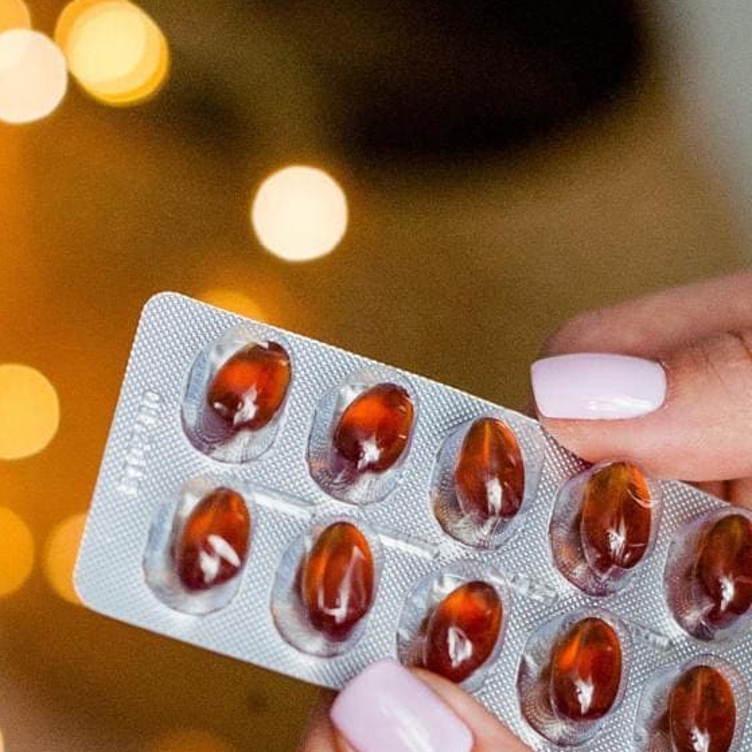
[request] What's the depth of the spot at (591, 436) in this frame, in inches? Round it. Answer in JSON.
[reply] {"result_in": 14}
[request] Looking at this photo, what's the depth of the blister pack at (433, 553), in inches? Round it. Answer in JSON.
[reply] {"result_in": 13}
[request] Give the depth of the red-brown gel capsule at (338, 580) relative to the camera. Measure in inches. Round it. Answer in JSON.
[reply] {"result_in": 13}
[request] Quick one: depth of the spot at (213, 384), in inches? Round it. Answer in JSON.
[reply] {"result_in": 13}
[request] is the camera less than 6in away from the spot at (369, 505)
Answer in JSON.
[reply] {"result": false}
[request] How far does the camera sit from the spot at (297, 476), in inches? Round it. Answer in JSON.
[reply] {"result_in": 13}
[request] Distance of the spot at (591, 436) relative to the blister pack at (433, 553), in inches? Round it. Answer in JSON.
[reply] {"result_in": 1}
